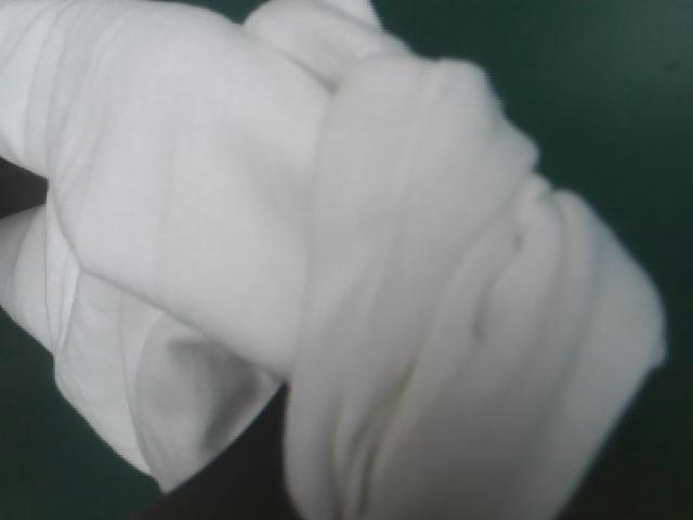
the point at 223,459 depth from viewpoint ... 7.2 centimetres
the point at 677,137 depth from viewpoint ... 8.0 centimetres
the point at 480,462 depth from viewpoint ... 7.3 centimetres
the point at 683,437 depth from viewpoint ... 9.0 centimetres
